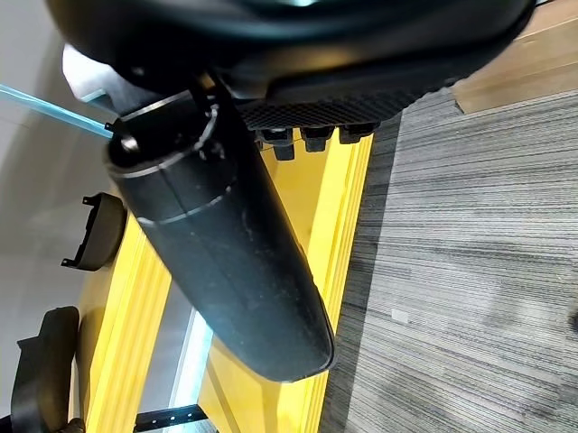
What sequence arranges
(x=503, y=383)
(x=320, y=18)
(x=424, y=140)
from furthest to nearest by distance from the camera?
(x=424, y=140), (x=503, y=383), (x=320, y=18)

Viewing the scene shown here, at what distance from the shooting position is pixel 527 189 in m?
0.555

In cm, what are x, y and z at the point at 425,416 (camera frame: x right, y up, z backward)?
(29.9, -41.8, -58.8)

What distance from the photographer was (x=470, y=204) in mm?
632

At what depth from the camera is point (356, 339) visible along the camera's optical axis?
2.513ft

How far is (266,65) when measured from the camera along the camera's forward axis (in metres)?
0.048

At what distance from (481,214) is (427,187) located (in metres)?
0.149

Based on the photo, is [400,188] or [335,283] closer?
[335,283]

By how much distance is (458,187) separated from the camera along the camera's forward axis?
66.0 centimetres

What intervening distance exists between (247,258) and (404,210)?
0.771 meters

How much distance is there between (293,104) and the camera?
6.6 cm

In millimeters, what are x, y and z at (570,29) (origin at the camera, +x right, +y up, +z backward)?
(457, 313, -425)

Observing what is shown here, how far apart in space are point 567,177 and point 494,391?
1.411ft

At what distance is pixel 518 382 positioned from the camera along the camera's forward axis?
49.1 centimetres

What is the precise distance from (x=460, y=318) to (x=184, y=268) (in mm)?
689

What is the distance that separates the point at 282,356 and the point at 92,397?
387 millimetres

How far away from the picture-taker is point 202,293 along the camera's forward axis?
0.062m

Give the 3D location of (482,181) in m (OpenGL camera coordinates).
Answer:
(0.444, 0.095, -0.623)

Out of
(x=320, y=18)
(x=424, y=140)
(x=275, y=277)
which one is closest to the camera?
(x=320, y=18)

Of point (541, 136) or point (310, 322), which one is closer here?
point (310, 322)

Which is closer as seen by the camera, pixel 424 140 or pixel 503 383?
pixel 503 383

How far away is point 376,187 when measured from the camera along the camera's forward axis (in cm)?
85.0

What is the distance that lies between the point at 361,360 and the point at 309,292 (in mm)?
775
